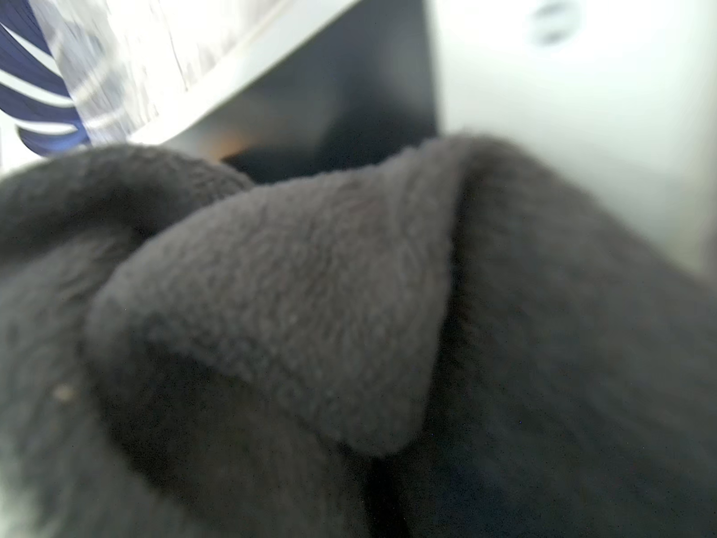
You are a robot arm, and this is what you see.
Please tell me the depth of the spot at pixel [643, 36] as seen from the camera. 1.6 inches.
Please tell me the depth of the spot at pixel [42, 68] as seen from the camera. 14.0 inches.
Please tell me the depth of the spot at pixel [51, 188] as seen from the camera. 2.1 inches.
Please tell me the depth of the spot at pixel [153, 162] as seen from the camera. 2.4 inches.
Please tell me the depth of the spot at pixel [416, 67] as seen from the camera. 2.2 inches.
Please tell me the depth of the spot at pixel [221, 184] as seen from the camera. 2.6 inches.
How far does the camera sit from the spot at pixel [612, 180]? 2.0 inches.
